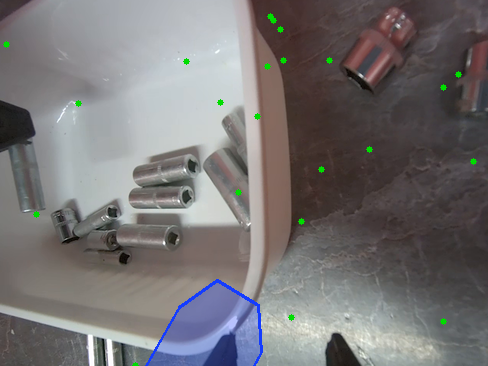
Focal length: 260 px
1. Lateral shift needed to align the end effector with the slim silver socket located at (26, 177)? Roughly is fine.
Left: 16 cm
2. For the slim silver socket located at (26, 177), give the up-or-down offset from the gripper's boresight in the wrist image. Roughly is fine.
Up: 3 cm
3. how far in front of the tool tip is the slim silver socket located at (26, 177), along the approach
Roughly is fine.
About 9 cm
